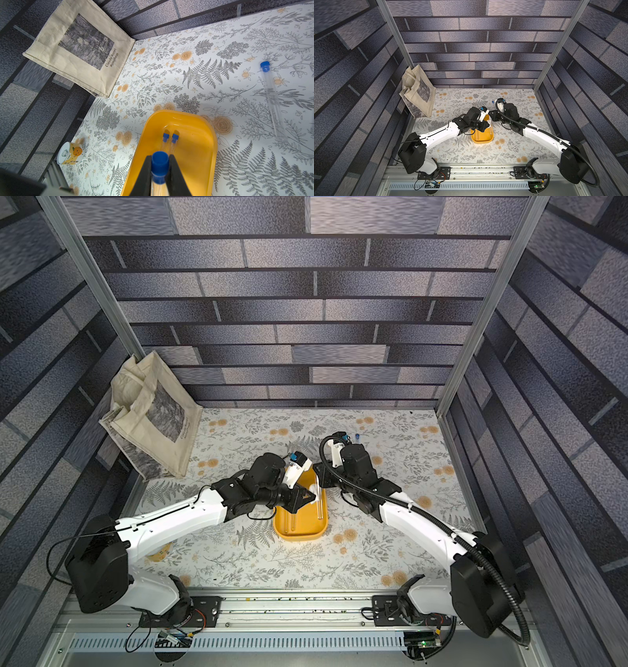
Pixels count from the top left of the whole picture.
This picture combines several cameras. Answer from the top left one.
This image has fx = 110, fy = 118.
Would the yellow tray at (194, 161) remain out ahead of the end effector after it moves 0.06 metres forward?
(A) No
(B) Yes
B
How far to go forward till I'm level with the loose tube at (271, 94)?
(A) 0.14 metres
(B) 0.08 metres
A
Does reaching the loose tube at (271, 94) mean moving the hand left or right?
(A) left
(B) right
B
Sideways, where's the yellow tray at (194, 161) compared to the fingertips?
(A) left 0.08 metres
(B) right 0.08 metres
B
